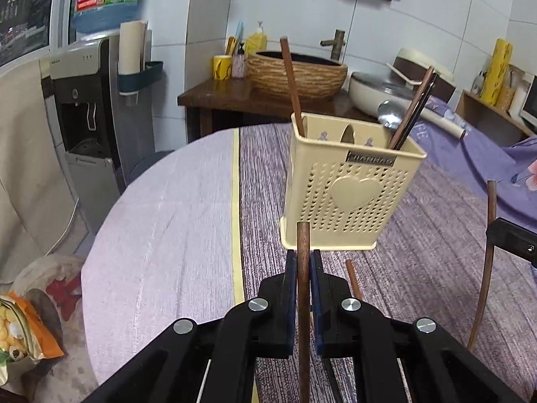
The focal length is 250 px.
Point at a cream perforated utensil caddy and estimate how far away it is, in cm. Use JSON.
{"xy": [354, 192], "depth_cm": 25.6}
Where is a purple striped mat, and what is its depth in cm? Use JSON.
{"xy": [421, 255], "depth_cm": 33.1}
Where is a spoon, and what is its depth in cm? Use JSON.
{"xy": [389, 114], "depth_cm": 28.4}
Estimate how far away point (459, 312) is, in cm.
25.3
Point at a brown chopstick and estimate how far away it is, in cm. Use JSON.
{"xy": [303, 315], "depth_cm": 11.4}
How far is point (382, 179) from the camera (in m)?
0.252
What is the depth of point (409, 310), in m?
0.255
